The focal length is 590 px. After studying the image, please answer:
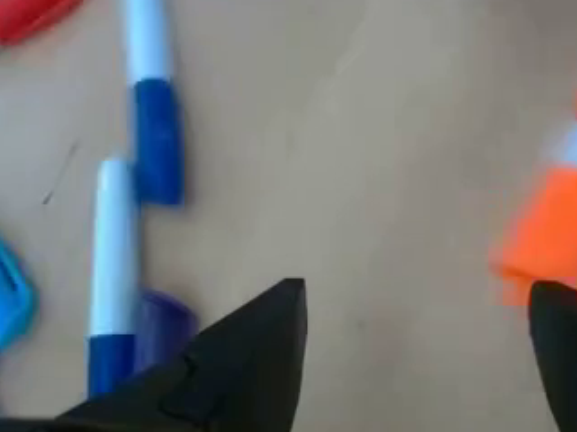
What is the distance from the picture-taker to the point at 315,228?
150 mm

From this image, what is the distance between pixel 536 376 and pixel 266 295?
70 millimetres

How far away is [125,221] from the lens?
6.34 inches

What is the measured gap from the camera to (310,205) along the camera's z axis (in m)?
0.152

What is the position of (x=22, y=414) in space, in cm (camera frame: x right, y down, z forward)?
(-6.8, 5.2, 16.0)

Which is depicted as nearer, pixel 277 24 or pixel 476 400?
pixel 476 400

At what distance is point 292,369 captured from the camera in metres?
0.107

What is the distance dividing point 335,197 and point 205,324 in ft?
0.151

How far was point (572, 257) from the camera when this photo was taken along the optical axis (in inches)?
5.01

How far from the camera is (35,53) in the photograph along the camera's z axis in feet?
0.631

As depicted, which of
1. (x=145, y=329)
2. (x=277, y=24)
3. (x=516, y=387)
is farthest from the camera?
(x=277, y=24)

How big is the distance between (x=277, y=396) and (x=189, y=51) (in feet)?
0.372

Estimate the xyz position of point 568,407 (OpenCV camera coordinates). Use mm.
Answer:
(42, 29, 85)

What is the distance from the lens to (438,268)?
0.455ft

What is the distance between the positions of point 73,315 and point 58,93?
0.226 ft

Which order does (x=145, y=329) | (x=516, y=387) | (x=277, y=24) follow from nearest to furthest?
(x=516, y=387)
(x=145, y=329)
(x=277, y=24)

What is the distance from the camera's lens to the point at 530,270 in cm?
12.9

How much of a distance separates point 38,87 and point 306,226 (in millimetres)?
99

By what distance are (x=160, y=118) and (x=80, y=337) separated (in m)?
0.062

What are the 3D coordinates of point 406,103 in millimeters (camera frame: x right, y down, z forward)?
(31, -30, 152)

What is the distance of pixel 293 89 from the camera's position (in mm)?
163

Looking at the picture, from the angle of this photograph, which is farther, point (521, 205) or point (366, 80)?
point (366, 80)

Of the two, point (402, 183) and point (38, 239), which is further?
point (38, 239)
